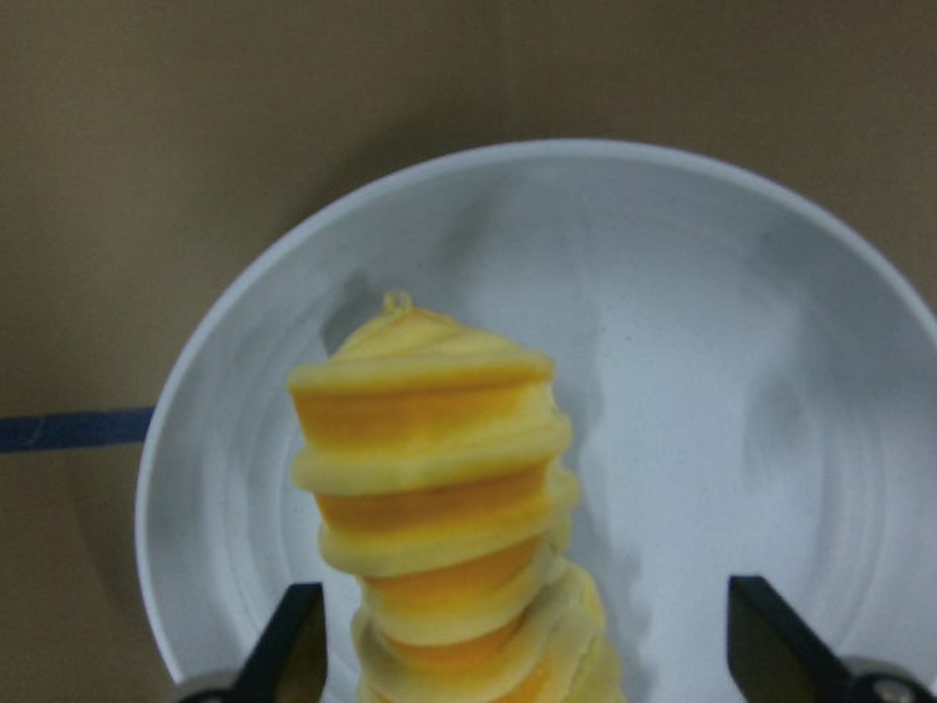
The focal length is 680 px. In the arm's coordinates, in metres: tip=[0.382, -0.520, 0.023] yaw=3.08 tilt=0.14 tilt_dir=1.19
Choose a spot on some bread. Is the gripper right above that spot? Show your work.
Bread: pixel (439, 484)
Where the gripper would land: (523, 601)
Gap right in the image ≈ -0.016 m
Gap up in the image ≈ 0.041 m
Image right, in the arm's axes = (cos(yaw), sin(yaw)) = (cos(3.08), sin(3.08)) = (-0.998, 0.062)
Image up, in the arm's axes = (-sin(yaw), cos(yaw)) = (-0.062, -0.998)
Move = gap right × image right + gap up × image up = -0.016 × (-0.998, 0.062) + 0.041 × (-0.062, -0.998) = (0.013, -0.042) m
New position = tip + move = (0.382, -0.520) + (0.013, -0.042) = (0.395, -0.562) m
Distance to move = √(0.013² + (-0.042)²) = 0.044 m
Lined up (within 0.02 m)? 0.044 ≥ 0.02, so no
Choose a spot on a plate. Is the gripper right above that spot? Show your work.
Plate: pixel (703, 366)
Where the gripper would land: (523, 601)
Gap right in the image ≈ 0.046 m
Gap up in the image ≈ 0.051 m
Image right, in the arm's axes = (cos(yaw), sin(yaw)) = (cos(3.08), sin(3.08)) = (-0.998, 0.062)
Image up, in the arm's axes = (-sin(yaw), cos(yaw)) = (-0.062, -0.998)
Move = gap right × image right + gap up × image up = 0.046 × (-0.998, 0.062) + 0.051 × (-0.062, -0.998) = (-0.049, -0.048) m
New position = tip + move = (0.382, -0.520) + (-0.049, -0.048) = (0.333, -0.568) m
Distance to move = √((-0.049)² + (-0.048)²) = 0.069 m
Lined up (within 0.02 m)? 0.069 ≥ 0.02, so no
